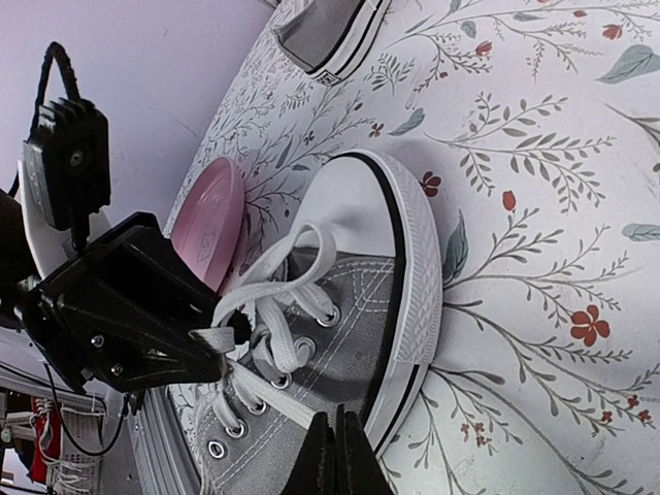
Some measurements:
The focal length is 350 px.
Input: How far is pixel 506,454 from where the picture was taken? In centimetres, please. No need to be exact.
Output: Estimated at 10 centimeters.
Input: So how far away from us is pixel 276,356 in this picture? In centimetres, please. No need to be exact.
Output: I'd say 12 centimeters.
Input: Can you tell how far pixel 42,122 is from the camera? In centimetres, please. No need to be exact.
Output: Close to 10 centimeters.
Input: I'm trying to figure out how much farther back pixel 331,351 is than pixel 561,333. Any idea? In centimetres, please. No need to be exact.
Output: I'd say 3 centimeters.
